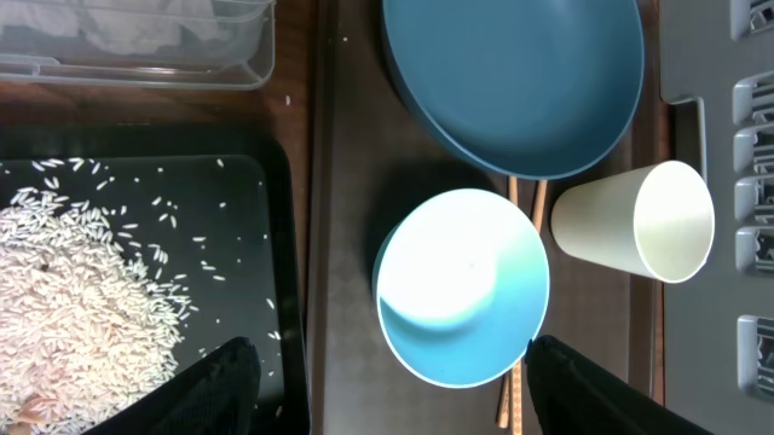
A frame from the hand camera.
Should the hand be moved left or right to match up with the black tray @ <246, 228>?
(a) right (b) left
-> b
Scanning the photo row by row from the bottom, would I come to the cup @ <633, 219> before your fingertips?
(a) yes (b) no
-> b
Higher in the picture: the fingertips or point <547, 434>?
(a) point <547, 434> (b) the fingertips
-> b
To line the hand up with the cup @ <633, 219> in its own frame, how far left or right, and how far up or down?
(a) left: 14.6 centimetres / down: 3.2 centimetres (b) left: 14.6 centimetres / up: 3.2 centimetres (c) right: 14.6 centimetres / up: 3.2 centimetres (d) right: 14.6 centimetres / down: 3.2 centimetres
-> d
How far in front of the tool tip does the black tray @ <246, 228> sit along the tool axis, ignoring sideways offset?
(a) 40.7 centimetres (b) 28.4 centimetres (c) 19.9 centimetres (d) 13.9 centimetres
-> d
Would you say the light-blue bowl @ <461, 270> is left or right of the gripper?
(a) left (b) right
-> b
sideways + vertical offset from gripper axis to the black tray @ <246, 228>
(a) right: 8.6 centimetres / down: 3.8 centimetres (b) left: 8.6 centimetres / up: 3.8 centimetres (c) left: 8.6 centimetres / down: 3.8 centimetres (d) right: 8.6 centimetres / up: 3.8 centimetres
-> c
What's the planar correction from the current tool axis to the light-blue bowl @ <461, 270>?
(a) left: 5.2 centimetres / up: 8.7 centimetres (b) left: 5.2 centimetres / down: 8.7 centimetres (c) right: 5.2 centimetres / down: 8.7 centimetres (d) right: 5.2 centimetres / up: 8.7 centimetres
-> c
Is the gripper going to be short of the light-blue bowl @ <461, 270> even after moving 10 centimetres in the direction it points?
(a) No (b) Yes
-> b
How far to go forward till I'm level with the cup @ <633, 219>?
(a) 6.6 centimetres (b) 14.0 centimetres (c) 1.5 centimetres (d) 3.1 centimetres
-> b
